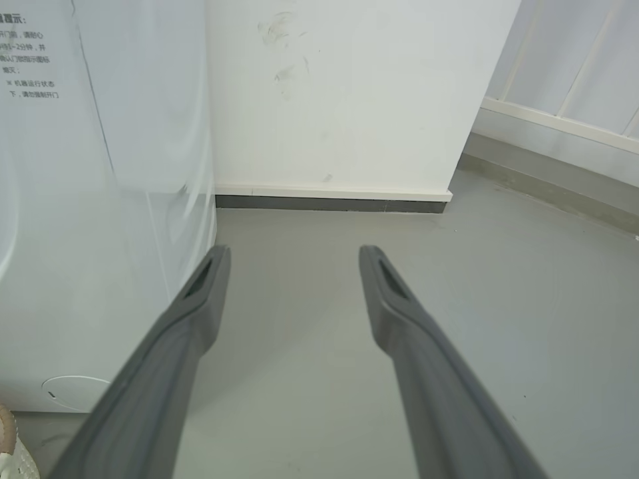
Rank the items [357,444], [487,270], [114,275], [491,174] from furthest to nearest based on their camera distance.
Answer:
[491,174], [487,270], [357,444], [114,275]

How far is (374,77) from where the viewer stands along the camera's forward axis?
2.681 feet

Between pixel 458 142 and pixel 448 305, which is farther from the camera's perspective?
pixel 458 142

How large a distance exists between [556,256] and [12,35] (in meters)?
1.19

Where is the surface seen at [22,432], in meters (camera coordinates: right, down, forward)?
(-0.434, 0.285, 0.433)

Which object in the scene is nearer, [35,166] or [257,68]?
[35,166]

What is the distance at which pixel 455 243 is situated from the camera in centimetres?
97.7

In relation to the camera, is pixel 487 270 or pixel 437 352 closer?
pixel 437 352

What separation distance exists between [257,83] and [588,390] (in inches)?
37.29

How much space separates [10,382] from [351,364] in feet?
1.70

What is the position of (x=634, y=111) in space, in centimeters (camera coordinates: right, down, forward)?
(111.9, -45.5, 120.4)

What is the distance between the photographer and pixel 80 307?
31.1cm

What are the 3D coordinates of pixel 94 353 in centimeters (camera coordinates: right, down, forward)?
(-26.3, 13.4, 36.3)

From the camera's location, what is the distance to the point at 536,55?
4.229 ft

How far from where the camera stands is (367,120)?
0.87 m

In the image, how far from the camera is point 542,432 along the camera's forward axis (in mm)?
563

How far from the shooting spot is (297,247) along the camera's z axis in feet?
2.85

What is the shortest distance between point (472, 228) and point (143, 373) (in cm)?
110.5

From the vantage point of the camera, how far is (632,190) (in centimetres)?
127.9

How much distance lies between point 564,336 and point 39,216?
3.058ft

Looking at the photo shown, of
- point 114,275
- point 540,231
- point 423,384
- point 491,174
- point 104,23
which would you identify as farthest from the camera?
point 491,174

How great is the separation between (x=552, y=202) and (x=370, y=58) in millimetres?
910

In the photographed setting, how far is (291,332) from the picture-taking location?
2.161ft
